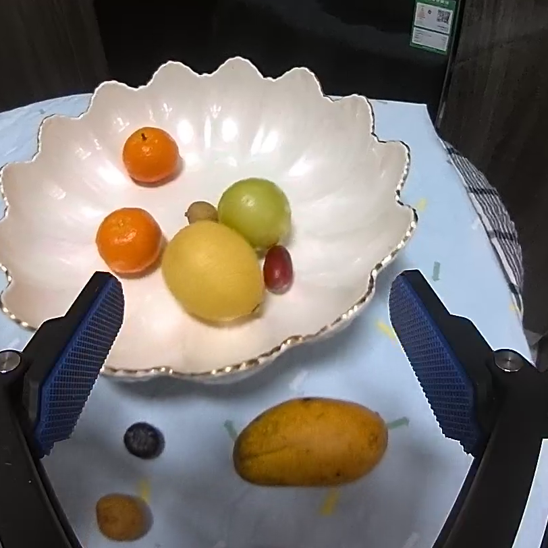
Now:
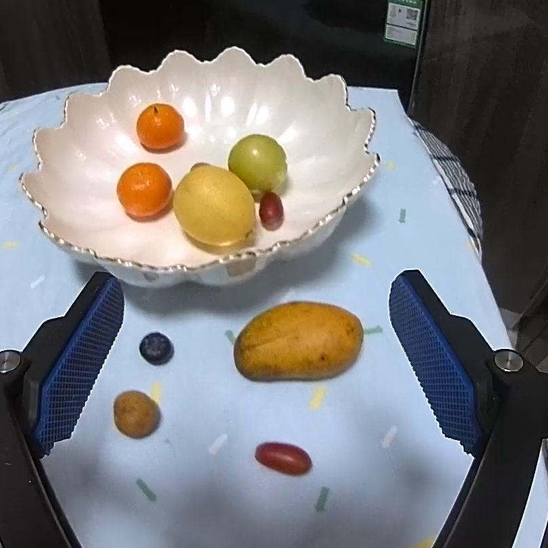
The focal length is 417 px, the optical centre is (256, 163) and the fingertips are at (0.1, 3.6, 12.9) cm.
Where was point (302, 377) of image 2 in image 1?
[313, 485]
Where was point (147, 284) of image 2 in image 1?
[127, 380]
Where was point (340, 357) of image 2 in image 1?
[359, 471]
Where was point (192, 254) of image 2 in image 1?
[184, 331]
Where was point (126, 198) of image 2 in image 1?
[106, 252]
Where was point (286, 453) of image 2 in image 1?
out of view
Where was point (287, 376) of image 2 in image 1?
[294, 484]
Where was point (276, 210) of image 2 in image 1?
[284, 270]
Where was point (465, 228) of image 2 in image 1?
[507, 283]
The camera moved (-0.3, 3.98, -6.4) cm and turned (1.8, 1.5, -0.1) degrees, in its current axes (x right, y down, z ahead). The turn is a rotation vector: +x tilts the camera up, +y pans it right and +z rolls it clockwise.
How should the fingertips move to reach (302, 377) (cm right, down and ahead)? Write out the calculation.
Match in image 1: (313, 485)
Lens distortion: too large to triangulate
Depth by eye ≈ 21.8 cm
Right of the camera ≈ 2.7 cm
Down from the camera ≈ 12.4 cm
Offset = (right, down, depth) - fingertips = (2.7, 12.4, 21.8) - (0.1, 3.6, 12.9) = (2.6, 8.8, 8.9) cm
Would the fingertips close on that exact spot? no
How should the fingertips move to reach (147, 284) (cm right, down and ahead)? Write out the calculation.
Match in image 1: (127, 380)
Lens distortion: too large to triangulate
Depth by eye ≈ 24.3 cm
Right of the camera ≈ -6.7 cm
Down from the camera ≈ 7.4 cm
Offset = (right, down, depth) - fingertips = (-6.7, 7.4, 24.3) - (0.1, 3.6, 12.9) = (-6.8, 3.8, 11.4) cm
Would the fingertips close on that exact spot? no
